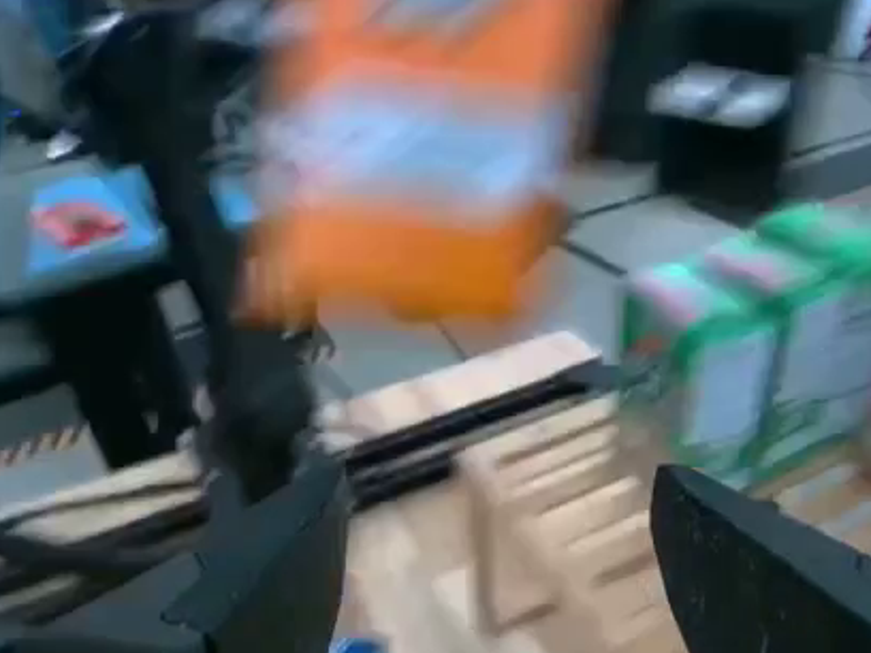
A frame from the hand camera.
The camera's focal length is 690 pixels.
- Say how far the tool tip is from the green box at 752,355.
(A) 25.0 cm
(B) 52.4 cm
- (A)
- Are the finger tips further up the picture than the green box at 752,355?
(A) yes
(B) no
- (B)
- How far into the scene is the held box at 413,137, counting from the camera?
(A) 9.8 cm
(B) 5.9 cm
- (A)
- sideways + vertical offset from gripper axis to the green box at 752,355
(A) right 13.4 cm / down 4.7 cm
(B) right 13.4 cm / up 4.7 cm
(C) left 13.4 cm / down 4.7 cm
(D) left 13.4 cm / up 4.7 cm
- (A)
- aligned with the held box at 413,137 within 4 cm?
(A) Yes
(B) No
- (B)
